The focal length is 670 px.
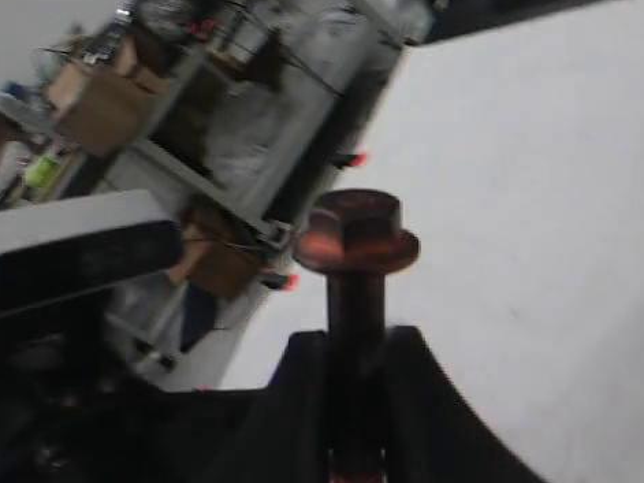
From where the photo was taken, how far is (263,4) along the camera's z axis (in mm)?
2733

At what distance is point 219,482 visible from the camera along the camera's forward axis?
0.261 ft

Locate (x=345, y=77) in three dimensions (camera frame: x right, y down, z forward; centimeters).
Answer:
(7.6, -54.0, 217.8)

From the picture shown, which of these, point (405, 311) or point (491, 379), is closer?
point (491, 379)

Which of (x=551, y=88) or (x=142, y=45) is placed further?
(x=142, y=45)

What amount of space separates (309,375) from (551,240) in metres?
0.391

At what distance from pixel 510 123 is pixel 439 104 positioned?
0.118 metres

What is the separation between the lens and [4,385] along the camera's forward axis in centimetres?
25.2

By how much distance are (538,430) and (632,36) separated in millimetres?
306

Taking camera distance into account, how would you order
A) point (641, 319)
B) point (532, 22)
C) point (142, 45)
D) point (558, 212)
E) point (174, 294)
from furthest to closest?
point (174, 294)
point (142, 45)
point (532, 22)
point (558, 212)
point (641, 319)

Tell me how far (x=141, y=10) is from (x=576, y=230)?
1.943m

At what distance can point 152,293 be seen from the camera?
2872 mm

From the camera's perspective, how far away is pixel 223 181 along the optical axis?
2.193 m

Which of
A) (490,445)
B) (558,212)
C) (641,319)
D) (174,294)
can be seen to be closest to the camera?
(490,445)

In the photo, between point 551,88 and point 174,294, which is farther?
point 174,294

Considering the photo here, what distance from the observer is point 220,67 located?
94.53 inches

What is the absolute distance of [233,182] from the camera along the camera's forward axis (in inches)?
86.06

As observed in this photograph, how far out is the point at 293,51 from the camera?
231.7cm

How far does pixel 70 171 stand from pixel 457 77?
6.207ft

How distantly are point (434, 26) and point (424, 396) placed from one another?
74.8 centimetres

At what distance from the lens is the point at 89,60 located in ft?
7.155

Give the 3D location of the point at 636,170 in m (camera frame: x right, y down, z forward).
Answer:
(0.206, -0.046, 0.432)

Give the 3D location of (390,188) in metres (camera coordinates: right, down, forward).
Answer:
(0.067, -0.052, 0.653)
